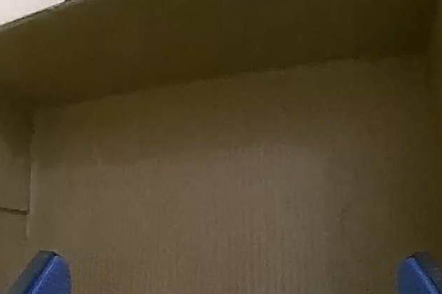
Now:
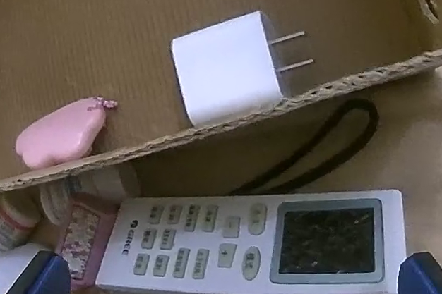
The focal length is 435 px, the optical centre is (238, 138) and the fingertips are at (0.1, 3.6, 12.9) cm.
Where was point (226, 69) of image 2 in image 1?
out of view
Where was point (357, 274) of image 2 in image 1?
out of view
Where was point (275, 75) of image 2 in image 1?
out of view
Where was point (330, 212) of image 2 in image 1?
out of view
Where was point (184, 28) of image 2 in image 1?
[249, 289]
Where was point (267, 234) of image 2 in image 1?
out of view
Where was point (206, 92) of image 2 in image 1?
out of view
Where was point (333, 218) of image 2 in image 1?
out of view
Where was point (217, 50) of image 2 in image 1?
out of view
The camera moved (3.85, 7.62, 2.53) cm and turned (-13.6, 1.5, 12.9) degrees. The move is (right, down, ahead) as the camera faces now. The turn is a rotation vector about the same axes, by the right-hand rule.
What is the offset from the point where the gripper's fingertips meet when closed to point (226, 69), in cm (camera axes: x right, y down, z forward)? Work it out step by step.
In image 1: out of view, so can't triangulate
Depth by eye: about 17.9 cm
Right of the camera = (x - centre x) * depth / focal length = (226 - 238) * 17.9 / 435 = -0.5 cm
Down from the camera = (y - centre y) * depth / focal length = (69 - 138) * 17.9 / 435 = -2.8 cm
Offset = (right, down, depth) - fingertips = (-0.5, -2.8, 17.9) - (0.1, 3.6, 12.9) = (-0.6, -6.4, 5.0) cm
Between the fingers? no
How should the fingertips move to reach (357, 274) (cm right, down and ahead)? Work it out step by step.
In image 1: out of view, so can't triangulate
Depth by eye: about 14.1 cm
Right of the camera: about 4.1 cm
Down from the camera: about 4.7 cm
Offset = (right, down, depth) - fingertips = (4.1, 4.7, 14.1) - (0.1, 3.6, 12.9) = (4.0, 1.1, 1.2) cm
Between the fingers? maybe
